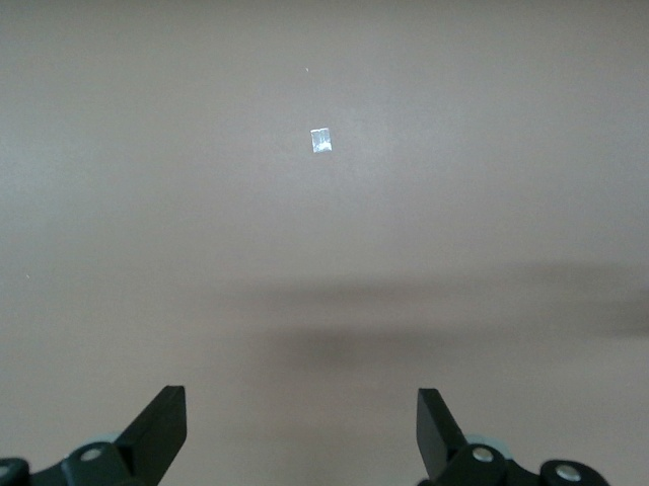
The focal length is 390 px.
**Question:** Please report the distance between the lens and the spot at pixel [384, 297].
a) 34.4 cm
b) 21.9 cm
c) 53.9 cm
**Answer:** c

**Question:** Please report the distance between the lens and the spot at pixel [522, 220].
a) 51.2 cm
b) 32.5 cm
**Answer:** a

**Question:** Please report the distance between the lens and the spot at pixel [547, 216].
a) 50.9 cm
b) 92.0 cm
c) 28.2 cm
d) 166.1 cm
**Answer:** a

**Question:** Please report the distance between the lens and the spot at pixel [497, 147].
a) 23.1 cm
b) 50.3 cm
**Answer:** b

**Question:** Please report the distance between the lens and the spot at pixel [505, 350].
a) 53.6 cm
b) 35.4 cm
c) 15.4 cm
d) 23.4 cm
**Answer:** a

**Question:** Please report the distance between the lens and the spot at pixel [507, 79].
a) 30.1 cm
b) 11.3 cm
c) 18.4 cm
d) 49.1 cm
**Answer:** d

